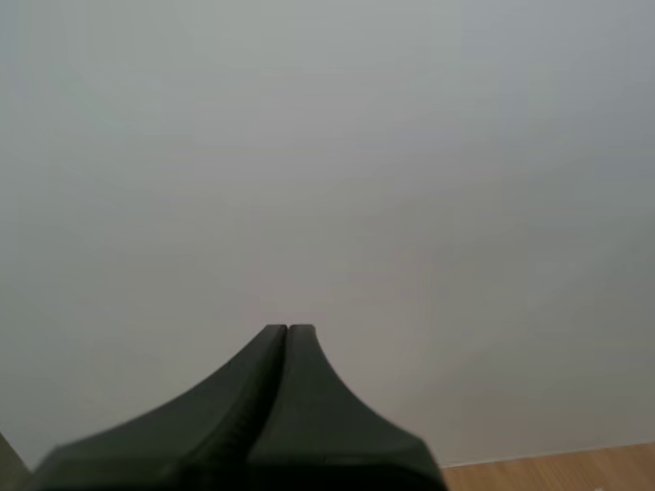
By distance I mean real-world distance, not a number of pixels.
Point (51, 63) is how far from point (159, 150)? 11.4 cm
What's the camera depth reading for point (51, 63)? 36.2 cm
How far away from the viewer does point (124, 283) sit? 46.0 cm
